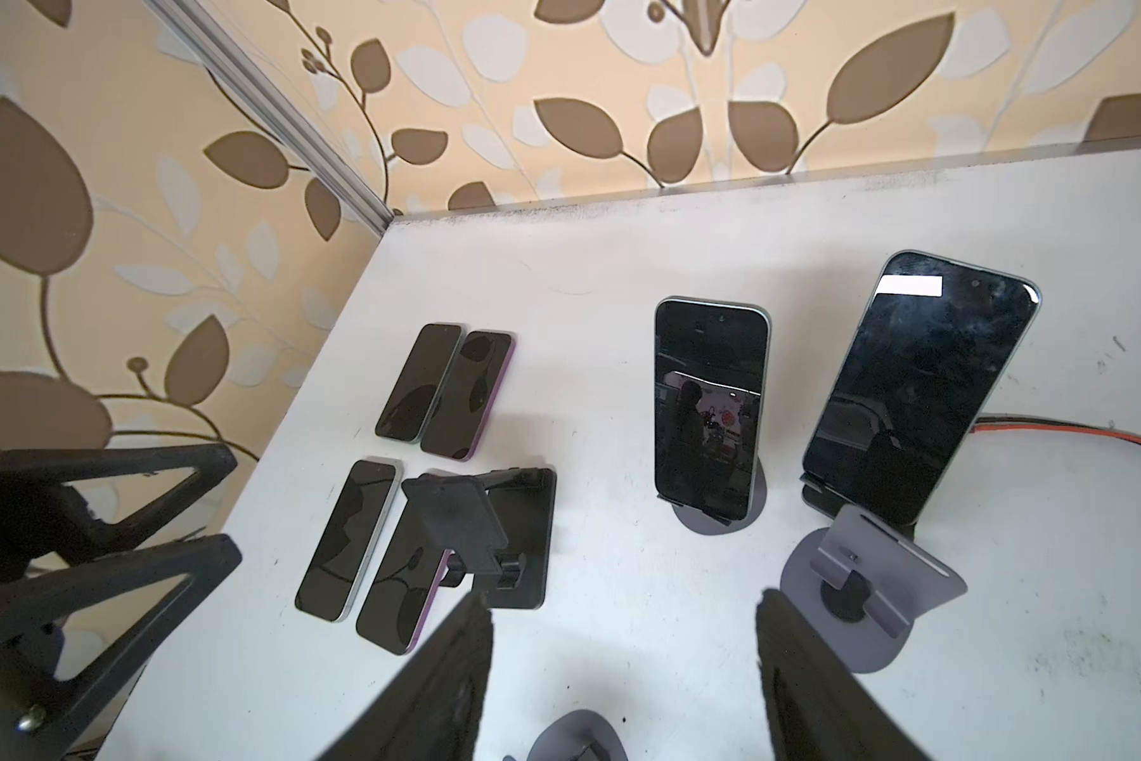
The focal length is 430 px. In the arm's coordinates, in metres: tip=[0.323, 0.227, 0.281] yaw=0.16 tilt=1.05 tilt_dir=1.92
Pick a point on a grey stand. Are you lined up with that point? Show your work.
Grey stand: pixel (897, 574)
Spot straight below the gripper: (734, 643)
Gap right in the image ≈ 0.096 m
Gap up in the image ≈ 0.027 m
Image right, in the arm's axes = (cos(yaw), sin(yaw)) = (cos(0.16), sin(0.16)) = (0.987, 0.159)
Image up, in the arm's axes = (-sin(yaw), cos(yaw)) = (-0.159, 0.987)
Move = gap right × image right + gap up × image up = 0.096 × (0.987, 0.159) + 0.027 × (-0.159, 0.987) = (0.090, 0.042) m
Target = tip + move = (0.323, 0.227) + (0.090, 0.042) = (0.413, 0.269) m
Length of the move = √(0.090² + 0.042²) = 0.099 m
Lined up (within 0.02 m)? 0.099 ≥ 0.02, so no
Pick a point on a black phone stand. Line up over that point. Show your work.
Black phone stand: pixel (488, 516)
Spot straight below the gripper: (734, 643)
Gap right in the image ≈ -0.160 m
Gap up in the image ≈ 0.073 m
Image right, in the arm's axes = (cos(yaw), sin(yaw)) = (cos(0.16), sin(0.16)) = (0.987, 0.159)
Image up, in the arm's axes = (-sin(yaw), cos(yaw)) = (-0.159, 0.987)
Move = gap right × image right + gap up × image up = -0.160 × (0.987, 0.159) + 0.073 × (-0.159, 0.987) = (-0.170, 0.047) m
Target = tip + move = (0.323, 0.227) + (-0.170, 0.047) = (0.153, 0.274) m
Length of the move = √((-0.170)² + 0.047²) = 0.176 m
Lined up before the move (within 0.02 m)? 0.176 ≥ 0.02, so no
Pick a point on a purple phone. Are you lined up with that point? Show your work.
Purple phone: pixel (466, 394)
Spot straight below the gripper: (734, 643)
Gap right in the image ≈ -0.273 m
Gap up in the image ≈ 0.231 m
Image right, in the arm's axes = (cos(yaw), sin(yaw)) = (cos(0.16), sin(0.16)) = (0.987, 0.159)
Image up, in the arm's axes = (-sin(yaw), cos(yaw)) = (-0.159, 0.987)
Move = gap right × image right + gap up × image up = -0.273 × (0.987, 0.159) + 0.231 × (-0.159, 0.987) = (-0.306, 0.185) m
Target = tip + move = (0.323, 0.227) + (-0.306, 0.185) = (0.017, 0.412) m
Length of the move = √((-0.306)² + 0.185²) = 0.358 m
Lined up (within 0.02 m)? 0.358 ≥ 0.02, so no
